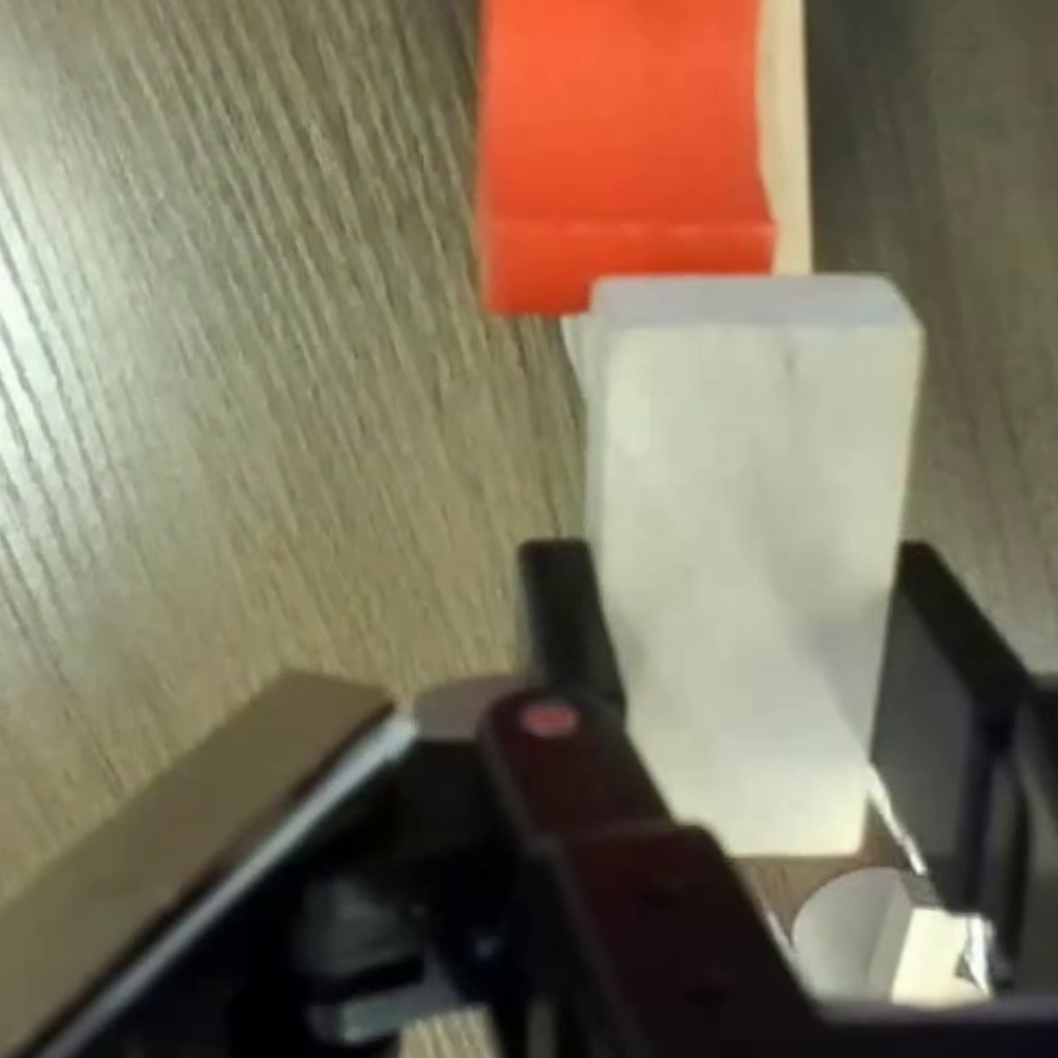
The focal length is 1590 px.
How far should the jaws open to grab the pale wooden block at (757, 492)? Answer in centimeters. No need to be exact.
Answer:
3 cm
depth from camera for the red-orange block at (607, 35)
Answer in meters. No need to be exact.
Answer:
0.17 m
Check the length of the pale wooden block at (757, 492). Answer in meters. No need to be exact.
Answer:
0.06 m
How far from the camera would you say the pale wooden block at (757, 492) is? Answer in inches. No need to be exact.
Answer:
6 in
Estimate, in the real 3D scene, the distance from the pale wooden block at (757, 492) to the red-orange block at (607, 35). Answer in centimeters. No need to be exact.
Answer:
5 cm
